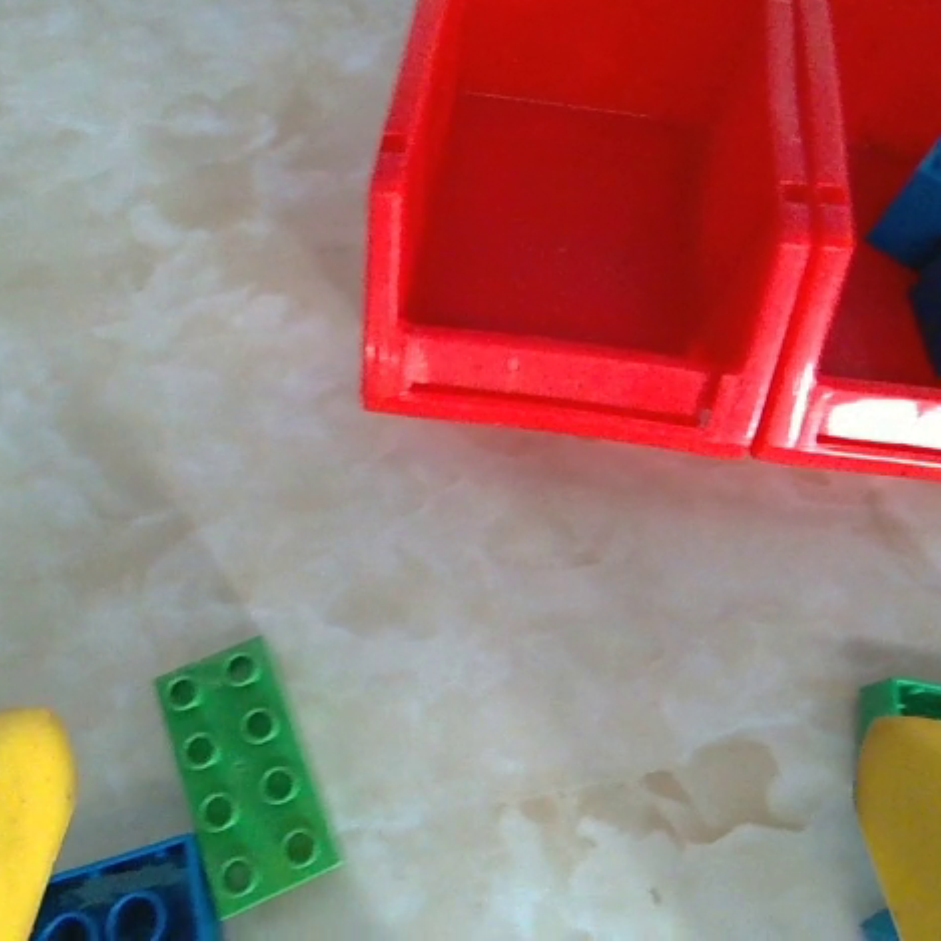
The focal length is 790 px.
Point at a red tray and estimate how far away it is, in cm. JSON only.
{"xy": [588, 199], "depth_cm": 31.3}
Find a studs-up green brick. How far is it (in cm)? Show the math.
Location: (263, 835)
Edge pixels: (202, 658), (280, 891)
Span in pixels = sqrt((280 - 202)^2 + (891 - 658)^2) = 246 px
Real span: about 6.2 cm
Depth = focal length * real span / span in pixels = 790 * 6.2 / 246 = 19.9 cm
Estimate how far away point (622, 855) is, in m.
0.22
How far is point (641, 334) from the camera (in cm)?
28.8
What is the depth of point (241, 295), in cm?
29.2
